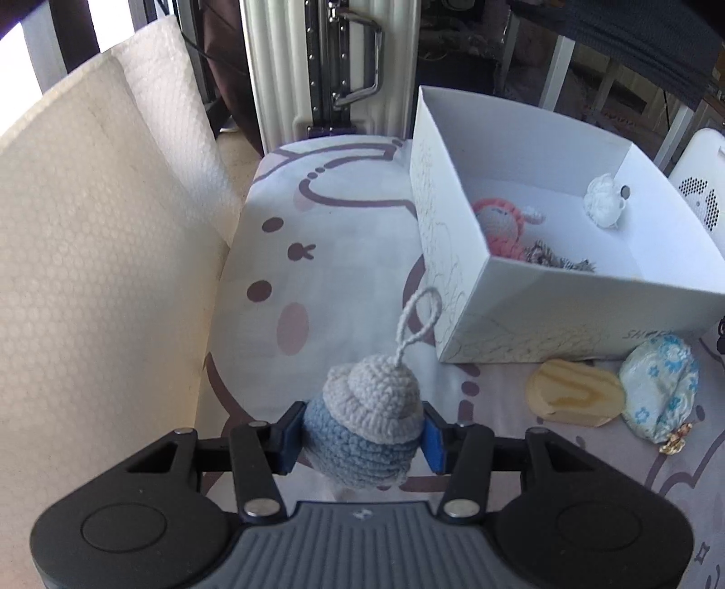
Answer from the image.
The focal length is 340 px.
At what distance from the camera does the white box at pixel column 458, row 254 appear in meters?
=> 0.197 m.
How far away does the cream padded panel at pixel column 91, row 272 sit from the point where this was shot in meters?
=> 0.156 m.
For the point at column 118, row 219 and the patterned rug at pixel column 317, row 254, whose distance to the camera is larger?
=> The patterned rug at pixel column 317, row 254.
